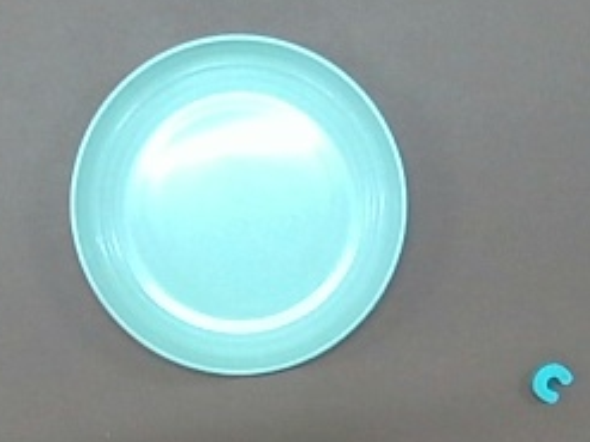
What's the distance to the blue plate at [240, 187] from the camera position?
(A) 31.2 inches (B) 22.0 inches
(B)
How wide is the blue plate at [240, 187] from the gripper's point of view?
(A) 7.7 inches (B) 2.3 inches (C) 4.2 inches
(A)
